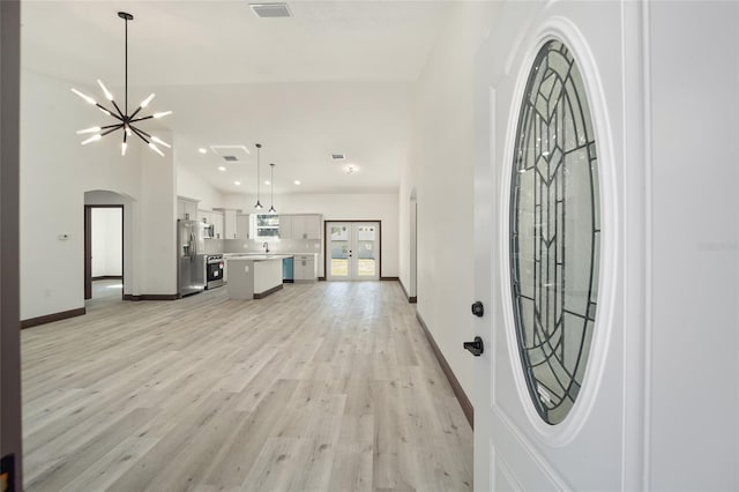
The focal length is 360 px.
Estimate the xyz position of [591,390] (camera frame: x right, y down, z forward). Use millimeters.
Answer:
(448, 292, 730)

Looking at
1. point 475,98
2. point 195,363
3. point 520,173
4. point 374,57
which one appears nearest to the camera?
point 520,173

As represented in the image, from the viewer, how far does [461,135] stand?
2666mm

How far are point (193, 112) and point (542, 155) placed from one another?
23.2 feet

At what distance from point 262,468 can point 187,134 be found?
24.4 ft

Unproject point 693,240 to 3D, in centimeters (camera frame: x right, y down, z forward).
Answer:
(47, -1, 53)

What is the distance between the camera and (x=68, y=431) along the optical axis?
235 centimetres

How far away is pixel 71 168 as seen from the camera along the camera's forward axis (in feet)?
19.5

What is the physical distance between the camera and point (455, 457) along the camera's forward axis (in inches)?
80.7

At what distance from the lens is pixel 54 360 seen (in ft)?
12.3

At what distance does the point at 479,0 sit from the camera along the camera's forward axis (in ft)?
7.68

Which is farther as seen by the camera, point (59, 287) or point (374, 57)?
point (59, 287)

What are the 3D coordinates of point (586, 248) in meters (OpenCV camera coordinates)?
(0.49, 0.01, 0.83)

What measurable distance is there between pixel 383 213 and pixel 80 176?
26.2 feet

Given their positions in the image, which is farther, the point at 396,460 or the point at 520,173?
the point at 396,460

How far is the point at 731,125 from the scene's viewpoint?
1.62 ft

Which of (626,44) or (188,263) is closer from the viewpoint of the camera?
(626,44)

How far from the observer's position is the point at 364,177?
10.5 m

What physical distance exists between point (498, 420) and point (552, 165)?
0.81 metres

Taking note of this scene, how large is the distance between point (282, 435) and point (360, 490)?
0.72m

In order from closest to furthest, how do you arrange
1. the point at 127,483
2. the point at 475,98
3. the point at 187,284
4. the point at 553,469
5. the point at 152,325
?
the point at 553,469, the point at 475,98, the point at 127,483, the point at 152,325, the point at 187,284

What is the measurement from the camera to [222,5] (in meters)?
3.51

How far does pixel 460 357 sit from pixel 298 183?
30.0ft
